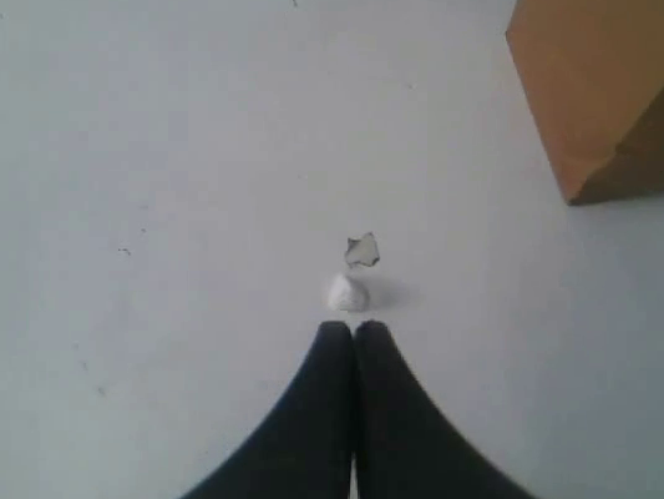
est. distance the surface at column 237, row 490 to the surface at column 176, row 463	27.8 cm
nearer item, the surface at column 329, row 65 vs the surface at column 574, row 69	the surface at column 574, row 69
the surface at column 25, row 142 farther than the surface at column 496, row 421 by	6.0 cm
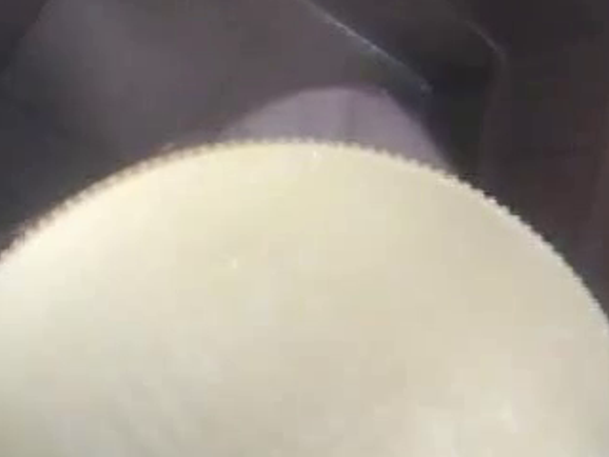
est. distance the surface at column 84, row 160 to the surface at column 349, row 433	22.7 cm
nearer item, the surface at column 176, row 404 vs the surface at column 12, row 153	the surface at column 176, row 404
